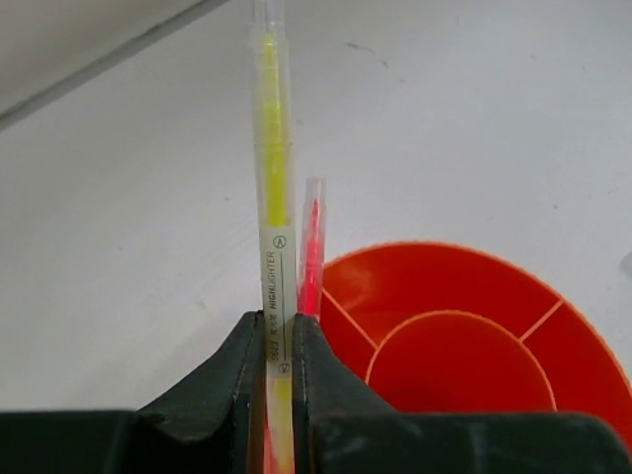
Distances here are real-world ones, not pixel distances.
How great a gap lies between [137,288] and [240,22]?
0.26 m

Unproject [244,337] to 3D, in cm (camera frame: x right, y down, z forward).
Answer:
(-1.7, 2.4, 11.8)

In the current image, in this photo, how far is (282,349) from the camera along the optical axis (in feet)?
0.45

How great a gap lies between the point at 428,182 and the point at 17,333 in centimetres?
27.8

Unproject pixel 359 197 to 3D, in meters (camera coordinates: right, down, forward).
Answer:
(0.029, -0.026, 0.344)

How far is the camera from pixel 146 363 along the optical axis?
0.908 feet

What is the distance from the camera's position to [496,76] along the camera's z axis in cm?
41.5

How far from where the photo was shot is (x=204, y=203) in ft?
1.10

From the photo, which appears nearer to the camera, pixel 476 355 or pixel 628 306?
pixel 476 355

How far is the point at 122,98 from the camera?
387mm

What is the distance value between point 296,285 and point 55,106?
1.075ft

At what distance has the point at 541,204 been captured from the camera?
1.140 feet

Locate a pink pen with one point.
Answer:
(312, 244)

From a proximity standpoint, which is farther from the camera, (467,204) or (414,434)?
(467,204)

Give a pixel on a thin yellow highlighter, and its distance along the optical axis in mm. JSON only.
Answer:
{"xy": [271, 200], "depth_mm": 129}

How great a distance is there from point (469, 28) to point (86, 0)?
1.026ft

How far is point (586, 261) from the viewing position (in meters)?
0.32

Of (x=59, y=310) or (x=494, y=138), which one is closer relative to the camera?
(x=59, y=310)

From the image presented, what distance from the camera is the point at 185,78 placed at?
400 millimetres
